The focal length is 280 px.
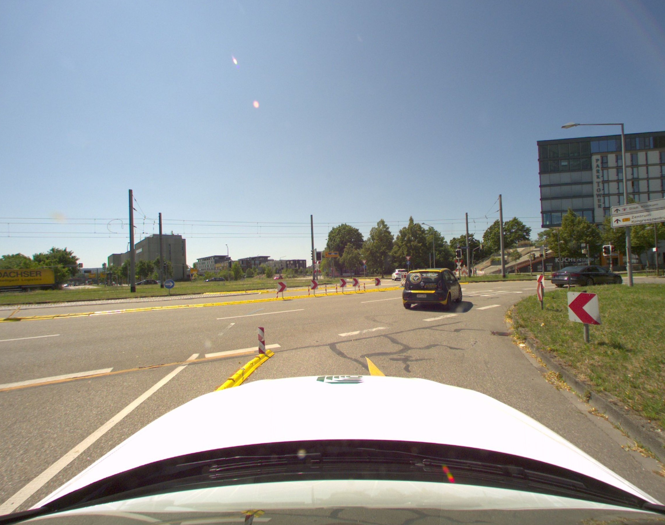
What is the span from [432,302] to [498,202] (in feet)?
86.3

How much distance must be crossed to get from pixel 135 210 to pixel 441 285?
26316mm

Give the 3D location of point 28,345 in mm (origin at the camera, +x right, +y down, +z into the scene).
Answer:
(-7014, 1897, 6530)

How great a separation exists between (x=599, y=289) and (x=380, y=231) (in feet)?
163

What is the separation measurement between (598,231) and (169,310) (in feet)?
204

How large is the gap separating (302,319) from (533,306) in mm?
7149

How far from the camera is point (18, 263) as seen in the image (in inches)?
2672

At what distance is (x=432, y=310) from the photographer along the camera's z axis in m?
9.76

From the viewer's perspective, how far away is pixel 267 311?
10.6m

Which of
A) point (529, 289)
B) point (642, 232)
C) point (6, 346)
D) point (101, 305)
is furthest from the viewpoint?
point (642, 232)

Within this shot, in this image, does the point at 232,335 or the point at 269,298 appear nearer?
the point at 232,335

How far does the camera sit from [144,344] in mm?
6197

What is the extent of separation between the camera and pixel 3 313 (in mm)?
13075

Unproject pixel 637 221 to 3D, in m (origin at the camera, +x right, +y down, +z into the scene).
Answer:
(17.40, -2.28, 15.87)

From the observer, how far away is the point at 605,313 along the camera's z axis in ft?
23.9

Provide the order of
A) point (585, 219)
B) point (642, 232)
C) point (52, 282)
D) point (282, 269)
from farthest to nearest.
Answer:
1. point (282, 269)
2. point (585, 219)
3. point (52, 282)
4. point (642, 232)

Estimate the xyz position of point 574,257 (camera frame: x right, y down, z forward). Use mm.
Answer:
(42564, -813, 49075)

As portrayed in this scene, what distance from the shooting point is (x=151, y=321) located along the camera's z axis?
9296mm

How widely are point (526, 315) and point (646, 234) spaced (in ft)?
150

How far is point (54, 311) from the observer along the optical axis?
13.2 meters

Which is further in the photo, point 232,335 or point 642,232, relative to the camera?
point 642,232

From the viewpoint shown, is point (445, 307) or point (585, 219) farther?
point (585, 219)

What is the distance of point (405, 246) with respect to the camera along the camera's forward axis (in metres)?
57.4
